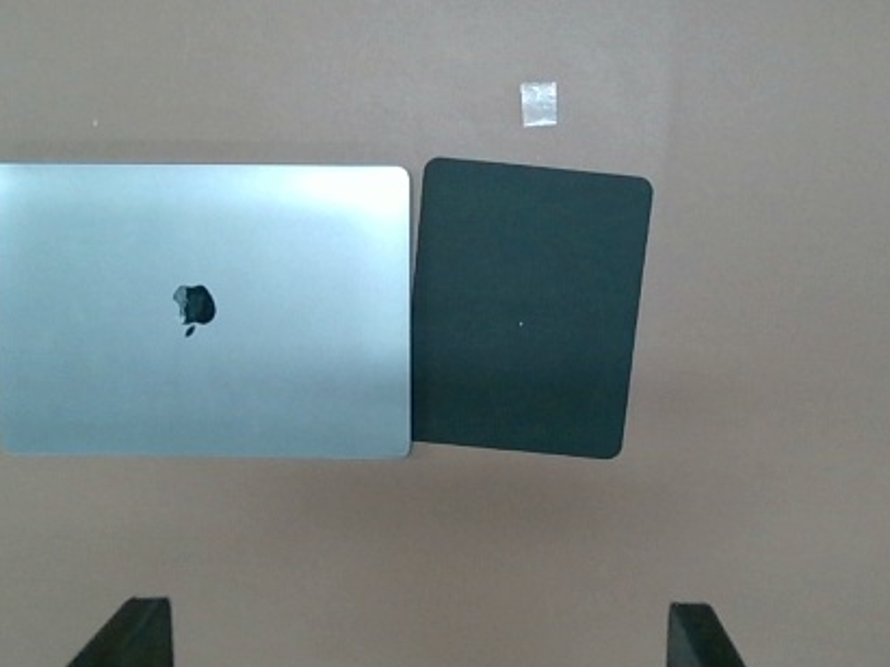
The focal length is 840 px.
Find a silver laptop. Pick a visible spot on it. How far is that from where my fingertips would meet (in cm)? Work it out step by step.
Where the fingertips would meet: pixel (421, 621), depth ≈ 16.4 cm
Silver laptop: pixel (204, 310), depth ≈ 59.5 cm
Forward = object depth - fingertip depth = 59.5 - 16.4 = 43.1 cm
Right of the fingertips ≈ -18.1 cm
Down from the fingertips ≈ -5.7 cm
Straight-line distance = √(forward² + right² + down²) = √(43.1² + (-18.1)² + (-5.7)²) = 47.1 cm
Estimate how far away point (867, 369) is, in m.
0.614
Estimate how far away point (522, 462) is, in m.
0.622
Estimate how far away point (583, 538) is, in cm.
63.0
